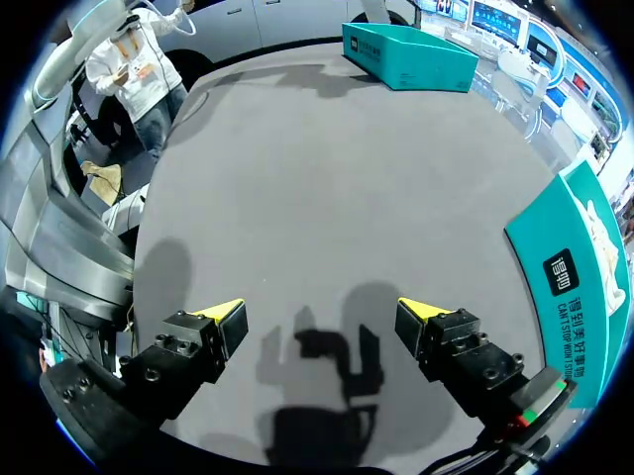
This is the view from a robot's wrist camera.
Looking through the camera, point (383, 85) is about 442 mm away.
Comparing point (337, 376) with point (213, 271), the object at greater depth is point (213, 271).
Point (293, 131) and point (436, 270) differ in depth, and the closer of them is point (436, 270).
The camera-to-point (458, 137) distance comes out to 334 mm.
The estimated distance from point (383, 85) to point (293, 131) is 299 mm.
